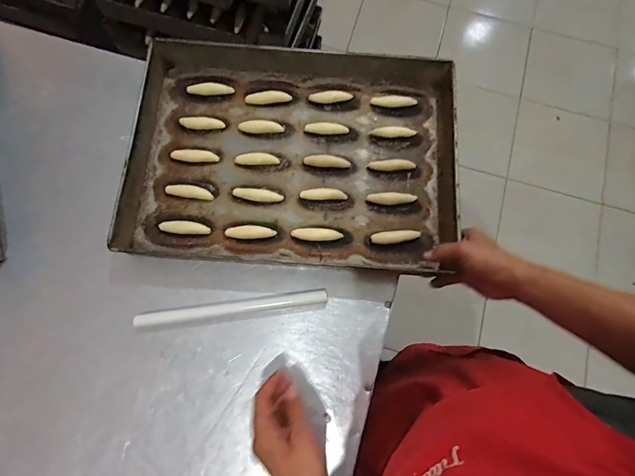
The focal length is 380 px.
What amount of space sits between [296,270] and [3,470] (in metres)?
0.48

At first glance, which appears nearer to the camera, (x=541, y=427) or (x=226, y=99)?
(x=541, y=427)

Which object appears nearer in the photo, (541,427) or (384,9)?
(541,427)

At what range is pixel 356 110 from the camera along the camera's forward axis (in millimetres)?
659

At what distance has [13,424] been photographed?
0.53 meters

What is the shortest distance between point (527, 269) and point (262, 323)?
14.67 inches

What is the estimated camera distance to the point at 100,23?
103.8 cm

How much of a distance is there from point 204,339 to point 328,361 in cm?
18.7

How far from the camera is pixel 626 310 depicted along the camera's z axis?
41.6 cm

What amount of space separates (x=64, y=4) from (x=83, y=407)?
1076 mm

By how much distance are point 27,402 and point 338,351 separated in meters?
0.45

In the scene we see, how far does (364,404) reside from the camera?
0.55 metres

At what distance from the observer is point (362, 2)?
77.51 inches

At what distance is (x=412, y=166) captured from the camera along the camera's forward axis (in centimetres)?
63.3

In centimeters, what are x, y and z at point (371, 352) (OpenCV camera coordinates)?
(8.1, 17.2, 57.0)

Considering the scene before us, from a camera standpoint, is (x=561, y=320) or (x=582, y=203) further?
(x=582, y=203)

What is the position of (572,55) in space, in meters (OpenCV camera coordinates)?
(1.142, -0.816, 1.701)

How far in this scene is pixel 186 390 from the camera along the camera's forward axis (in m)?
0.55

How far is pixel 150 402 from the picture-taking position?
1.774 feet

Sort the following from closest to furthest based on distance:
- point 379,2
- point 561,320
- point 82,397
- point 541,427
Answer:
point 541,427
point 561,320
point 82,397
point 379,2

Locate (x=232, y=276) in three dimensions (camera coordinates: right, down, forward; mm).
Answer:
(-133, 60, 594)

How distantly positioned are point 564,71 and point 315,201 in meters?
1.69

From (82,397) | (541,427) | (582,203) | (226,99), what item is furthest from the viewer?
(582,203)
